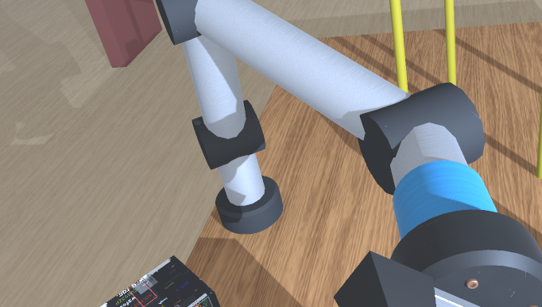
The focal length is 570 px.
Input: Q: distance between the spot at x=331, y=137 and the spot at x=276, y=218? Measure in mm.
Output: 185 millimetres
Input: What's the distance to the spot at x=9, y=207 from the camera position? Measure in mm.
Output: 2235 millimetres
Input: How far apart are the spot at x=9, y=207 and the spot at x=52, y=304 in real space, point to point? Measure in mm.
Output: 647 millimetres
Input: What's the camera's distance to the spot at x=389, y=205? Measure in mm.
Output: 687 millimetres
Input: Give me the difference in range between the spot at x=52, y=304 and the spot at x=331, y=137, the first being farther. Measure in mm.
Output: 923 millimetres
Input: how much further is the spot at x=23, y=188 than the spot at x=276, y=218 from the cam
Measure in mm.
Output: 1632 millimetres
